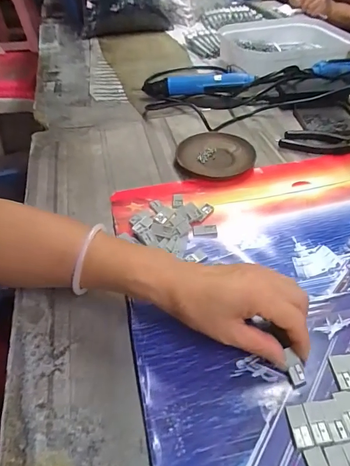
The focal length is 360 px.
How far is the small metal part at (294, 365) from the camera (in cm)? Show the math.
Edge pixels: (289, 347), (296, 388)
Actual size ≈ 3.5 cm
Apparent size = √((296 - 289)² + (388 - 347)²) = 42 px
Depth = focal length · actual size / apparent size = 360 · 3.5 / 42 = 30.0 cm
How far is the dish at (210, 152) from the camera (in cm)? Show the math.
Edge pixels: (176, 148), (254, 163)
Actual size ≈ 12.0 cm
Apparent size = √((254 - 176)² + (163 - 148)²) = 79 px
Depth = focal length · actual size / apparent size = 360 · 12.0 / 79 = 54.7 cm
